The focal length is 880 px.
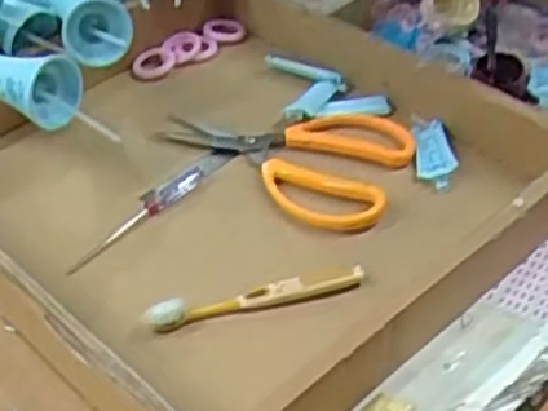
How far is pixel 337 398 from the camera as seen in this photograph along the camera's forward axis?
18.48 inches

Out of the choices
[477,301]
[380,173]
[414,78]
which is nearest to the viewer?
[477,301]

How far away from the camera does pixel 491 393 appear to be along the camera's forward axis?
50.1cm

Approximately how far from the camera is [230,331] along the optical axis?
529 millimetres

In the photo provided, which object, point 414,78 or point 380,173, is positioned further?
point 414,78

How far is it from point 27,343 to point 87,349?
0.277ft

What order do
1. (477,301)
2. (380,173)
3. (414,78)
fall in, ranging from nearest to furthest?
(477,301), (380,173), (414,78)

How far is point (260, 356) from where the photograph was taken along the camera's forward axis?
50.1cm

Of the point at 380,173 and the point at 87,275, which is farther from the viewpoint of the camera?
the point at 380,173

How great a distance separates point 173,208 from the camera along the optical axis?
0.612m

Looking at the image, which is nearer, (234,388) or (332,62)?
(234,388)

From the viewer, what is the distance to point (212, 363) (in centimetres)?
50.1

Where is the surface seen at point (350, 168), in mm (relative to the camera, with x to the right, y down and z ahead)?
(54, -26, 630)

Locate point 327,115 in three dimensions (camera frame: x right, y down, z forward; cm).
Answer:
(4.1, -6.9, 68.3)

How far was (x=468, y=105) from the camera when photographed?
67.9 centimetres

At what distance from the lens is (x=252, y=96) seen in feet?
2.397

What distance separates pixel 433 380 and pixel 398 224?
0.420ft

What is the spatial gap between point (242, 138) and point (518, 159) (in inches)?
7.98

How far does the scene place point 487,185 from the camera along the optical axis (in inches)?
24.70

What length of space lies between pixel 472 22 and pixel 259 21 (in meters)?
0.185

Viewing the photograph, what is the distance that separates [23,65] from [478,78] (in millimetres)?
336

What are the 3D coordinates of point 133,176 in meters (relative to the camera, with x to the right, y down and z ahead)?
(-0.102, -0.021, 0.633)

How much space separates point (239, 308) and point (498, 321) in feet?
0.520
